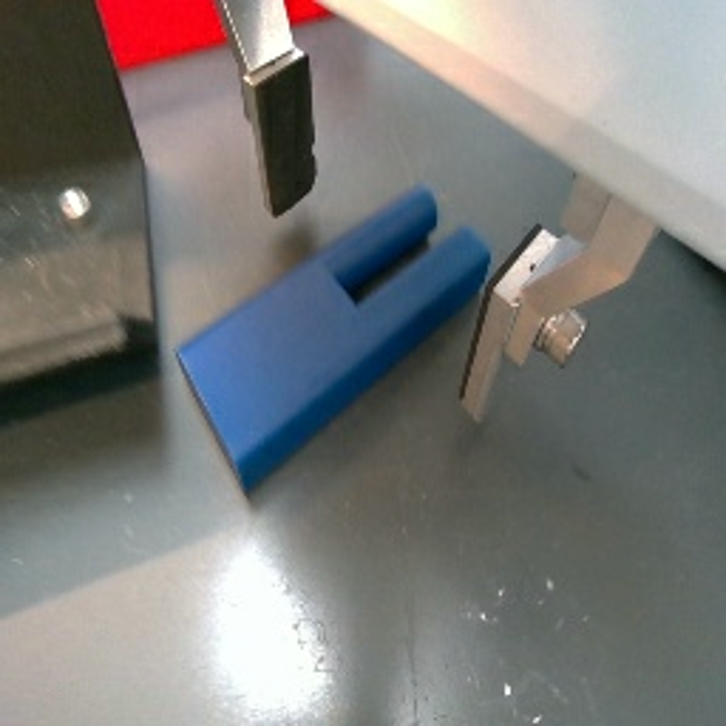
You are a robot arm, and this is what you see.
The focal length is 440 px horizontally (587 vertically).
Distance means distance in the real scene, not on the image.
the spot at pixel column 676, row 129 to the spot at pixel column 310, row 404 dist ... 9.2 centimetres
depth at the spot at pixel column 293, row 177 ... 17.5 centimetres
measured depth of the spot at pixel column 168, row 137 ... 19.8 centimetres
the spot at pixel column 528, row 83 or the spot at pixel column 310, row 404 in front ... The spot at pixel column 528, row 83
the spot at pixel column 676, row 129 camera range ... 5.4 centimetres
